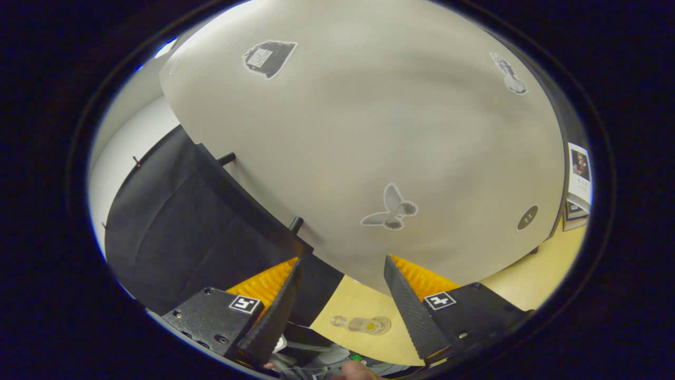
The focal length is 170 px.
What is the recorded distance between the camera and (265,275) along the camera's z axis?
10.4 cm

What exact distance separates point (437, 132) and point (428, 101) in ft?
0.080

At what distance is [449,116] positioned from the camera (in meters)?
0.082

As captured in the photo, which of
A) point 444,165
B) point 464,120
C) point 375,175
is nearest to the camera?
point 464,120

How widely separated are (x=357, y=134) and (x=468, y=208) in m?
0.115

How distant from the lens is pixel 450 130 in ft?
0.288

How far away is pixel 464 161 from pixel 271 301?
0.164m

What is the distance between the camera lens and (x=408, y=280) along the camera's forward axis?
0.321ft

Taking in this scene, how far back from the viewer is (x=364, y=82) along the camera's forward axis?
9.0 cm

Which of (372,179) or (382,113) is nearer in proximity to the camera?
(382,113)

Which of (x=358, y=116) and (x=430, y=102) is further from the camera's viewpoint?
(x=358, y=116)

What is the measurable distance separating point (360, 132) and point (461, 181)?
0.087 metres

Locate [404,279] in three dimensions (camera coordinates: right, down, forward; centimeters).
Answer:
(4.5, 6.7, 9.8)

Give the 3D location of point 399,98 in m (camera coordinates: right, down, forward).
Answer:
(0.039, -0.070, 0.089)

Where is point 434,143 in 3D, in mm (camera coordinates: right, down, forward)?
(65, -39, 99)

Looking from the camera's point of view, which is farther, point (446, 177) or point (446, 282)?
point (446, 177)

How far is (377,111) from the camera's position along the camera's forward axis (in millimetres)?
102

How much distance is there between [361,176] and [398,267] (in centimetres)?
9.0

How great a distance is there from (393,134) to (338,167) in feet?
0.189

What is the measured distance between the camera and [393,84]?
0.084 metres

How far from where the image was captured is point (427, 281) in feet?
0.300

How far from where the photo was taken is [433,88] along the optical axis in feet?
0.246

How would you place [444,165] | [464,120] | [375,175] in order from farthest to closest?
[375,175], [444,165], [464,120]
